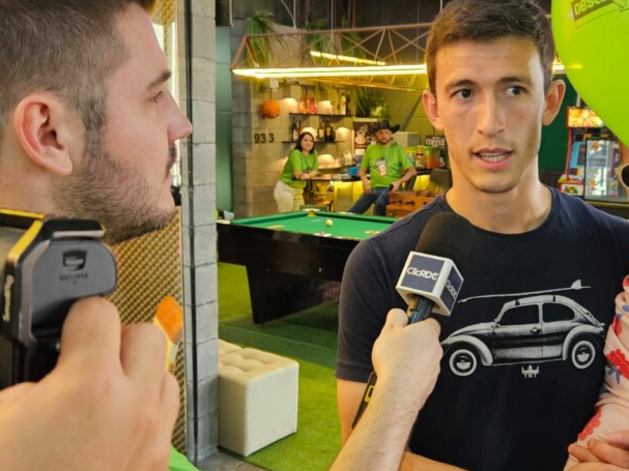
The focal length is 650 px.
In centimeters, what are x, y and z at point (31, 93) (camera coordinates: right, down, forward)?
(-36, -18, 88)

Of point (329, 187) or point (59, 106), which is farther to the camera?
point (329, 187)

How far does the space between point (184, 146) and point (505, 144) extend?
229cm

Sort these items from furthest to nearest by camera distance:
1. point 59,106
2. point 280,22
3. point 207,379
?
point 280,22 > point 207,379 > point 59,106

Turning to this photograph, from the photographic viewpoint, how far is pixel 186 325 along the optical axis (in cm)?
362

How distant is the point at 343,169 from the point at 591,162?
5387 mm

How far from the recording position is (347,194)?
39.9 feet

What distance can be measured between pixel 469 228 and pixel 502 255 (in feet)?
0.96

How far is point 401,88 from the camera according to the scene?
12548mm

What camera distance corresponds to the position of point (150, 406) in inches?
22.0

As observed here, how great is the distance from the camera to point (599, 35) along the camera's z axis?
3.88ft

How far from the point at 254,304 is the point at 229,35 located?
6404mm

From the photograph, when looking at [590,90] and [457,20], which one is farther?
[457,20]

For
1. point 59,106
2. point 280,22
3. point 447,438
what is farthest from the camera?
point 280,22

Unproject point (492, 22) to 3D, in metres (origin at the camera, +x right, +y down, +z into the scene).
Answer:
(0.41, -0.49, 1.47)

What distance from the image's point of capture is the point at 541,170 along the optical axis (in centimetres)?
1039

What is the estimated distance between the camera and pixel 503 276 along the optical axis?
4.76ft

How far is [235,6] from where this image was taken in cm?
1106

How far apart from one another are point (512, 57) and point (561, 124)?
10.6 meters

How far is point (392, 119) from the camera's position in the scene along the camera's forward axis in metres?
13.9

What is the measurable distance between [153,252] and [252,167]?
8.33m

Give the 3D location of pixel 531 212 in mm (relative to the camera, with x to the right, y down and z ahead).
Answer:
(524, -55, 1534)

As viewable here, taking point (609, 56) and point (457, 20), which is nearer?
point (609, 56)
